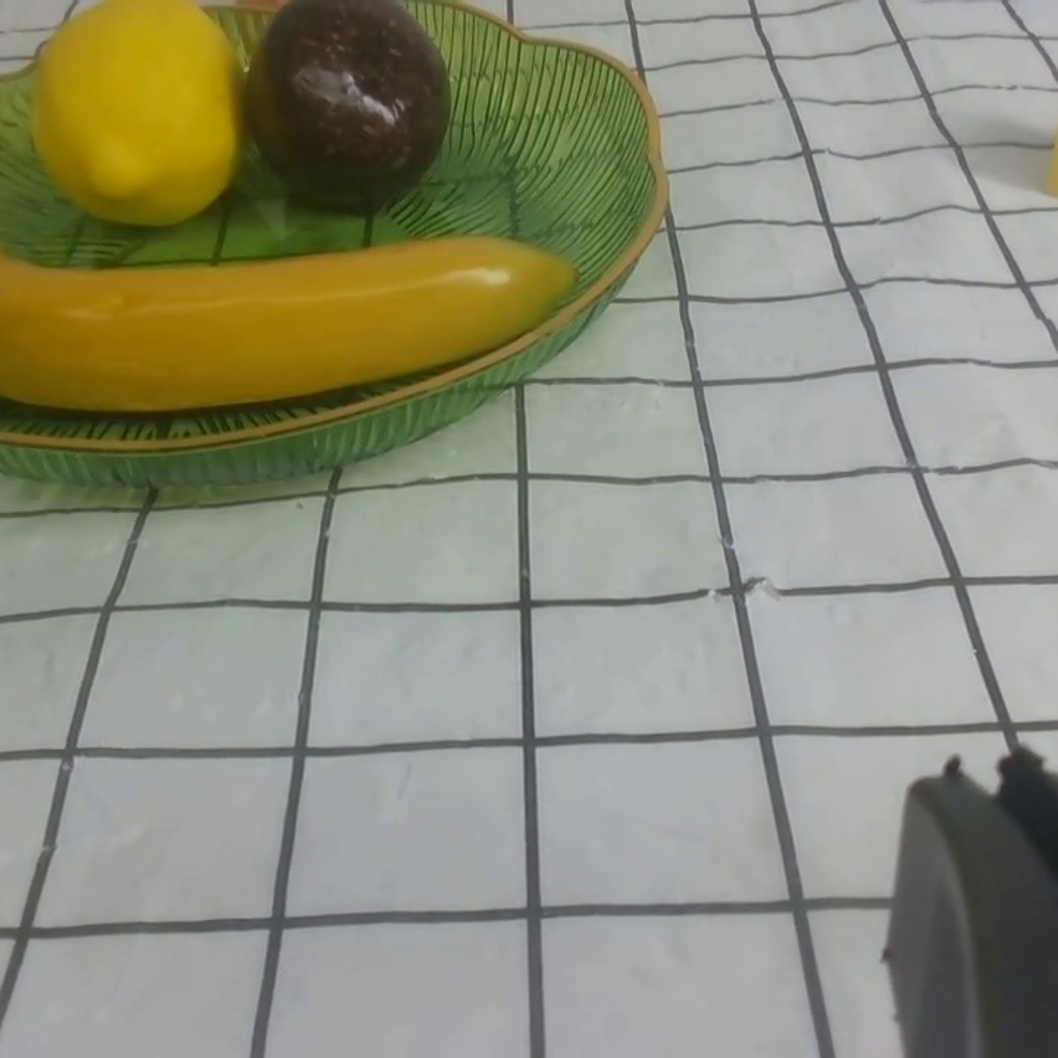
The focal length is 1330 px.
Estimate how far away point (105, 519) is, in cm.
33.9
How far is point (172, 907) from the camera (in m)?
0.256
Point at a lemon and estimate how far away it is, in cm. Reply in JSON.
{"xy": [135, 71], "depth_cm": 38.0}
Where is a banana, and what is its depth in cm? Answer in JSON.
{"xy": [181, 335], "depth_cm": 33.7}
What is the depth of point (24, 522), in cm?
34.1
